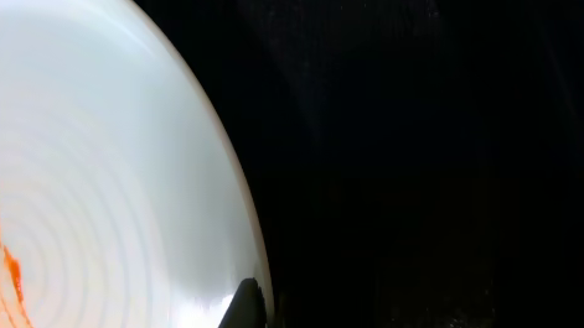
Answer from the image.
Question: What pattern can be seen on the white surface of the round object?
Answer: faint concentric rings

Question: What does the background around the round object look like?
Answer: a very dark, nearly black surface

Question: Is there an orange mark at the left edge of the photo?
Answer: yes, there is

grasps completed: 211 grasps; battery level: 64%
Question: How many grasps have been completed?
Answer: 211 grasps

Question: Can you tell how far the plate at column 65, row 164 is from the camera? Reply in plain English.
Answer: Looking through the camera, the plate at column 65, row 164 is about 4 in away.

